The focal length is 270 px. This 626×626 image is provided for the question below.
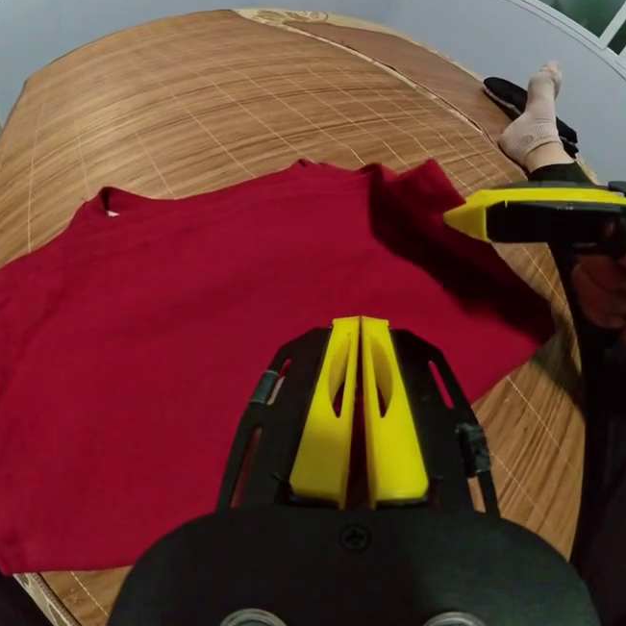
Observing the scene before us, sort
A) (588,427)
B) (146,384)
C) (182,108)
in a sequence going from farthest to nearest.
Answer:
1. (182,108)
2. (588,427)
3. (146,384)

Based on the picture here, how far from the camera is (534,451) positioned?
0.758ft

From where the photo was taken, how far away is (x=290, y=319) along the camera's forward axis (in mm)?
243

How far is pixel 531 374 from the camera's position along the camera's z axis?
27.9 centimetres

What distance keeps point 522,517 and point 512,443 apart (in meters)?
0.096

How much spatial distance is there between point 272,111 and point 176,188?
0.258 metres

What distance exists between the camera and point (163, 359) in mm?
212

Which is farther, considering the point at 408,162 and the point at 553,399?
the point at 408,162

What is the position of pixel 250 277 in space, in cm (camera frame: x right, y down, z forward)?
(-5.8, -3.3, 25.1)

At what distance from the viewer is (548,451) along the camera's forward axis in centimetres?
23.3

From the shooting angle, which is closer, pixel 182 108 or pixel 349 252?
pixel 349 252

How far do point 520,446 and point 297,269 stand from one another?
1.058 ft

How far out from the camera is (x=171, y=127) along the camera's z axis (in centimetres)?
36.6

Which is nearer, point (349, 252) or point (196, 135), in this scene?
point (349, 252)

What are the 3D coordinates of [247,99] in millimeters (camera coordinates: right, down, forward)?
(-141, -411, 434)

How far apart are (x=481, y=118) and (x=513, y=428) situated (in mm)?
959

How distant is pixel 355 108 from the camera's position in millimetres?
481

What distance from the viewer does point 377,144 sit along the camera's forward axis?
0.424m

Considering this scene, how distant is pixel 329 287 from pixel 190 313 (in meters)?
0.130

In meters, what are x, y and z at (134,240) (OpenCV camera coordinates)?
(-0.189, -0.076, 0.251)

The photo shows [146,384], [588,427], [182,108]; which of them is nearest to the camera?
[146,384]

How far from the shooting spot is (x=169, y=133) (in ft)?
1.175
